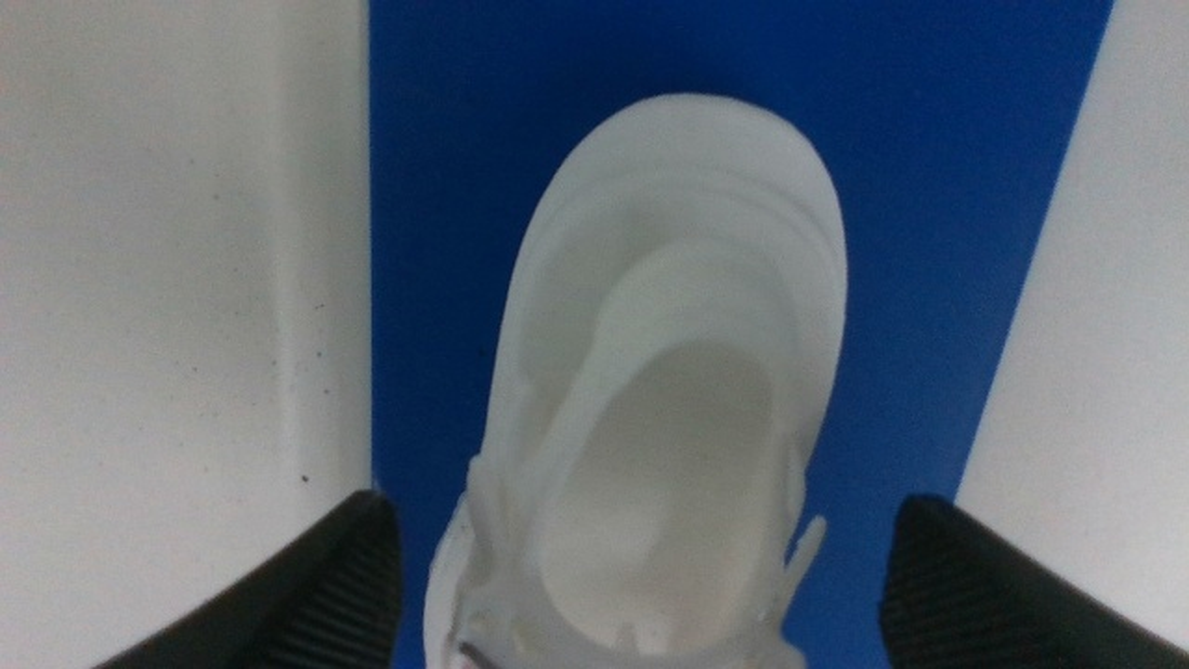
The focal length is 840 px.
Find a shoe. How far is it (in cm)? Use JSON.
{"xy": [651, 374], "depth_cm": 13.1}
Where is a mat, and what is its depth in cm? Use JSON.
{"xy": [929, 223], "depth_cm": 12.7}
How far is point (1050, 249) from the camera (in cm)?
12.7
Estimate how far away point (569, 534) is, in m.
0.139
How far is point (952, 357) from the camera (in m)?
0.134
